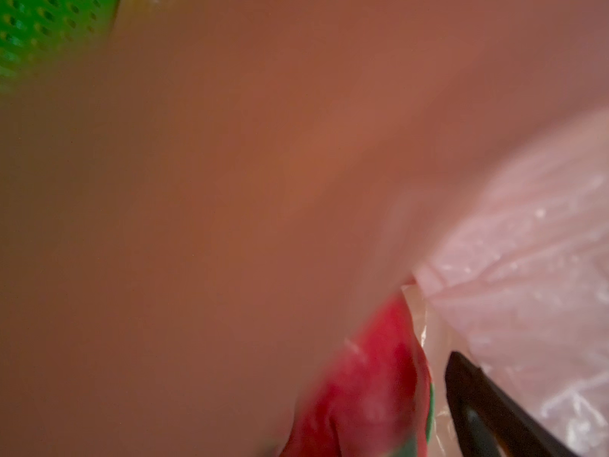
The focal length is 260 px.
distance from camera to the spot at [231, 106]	168 mm.
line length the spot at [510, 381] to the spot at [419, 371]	63 mm.
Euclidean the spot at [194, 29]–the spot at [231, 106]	55 mm.
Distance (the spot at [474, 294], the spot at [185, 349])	188 mm.
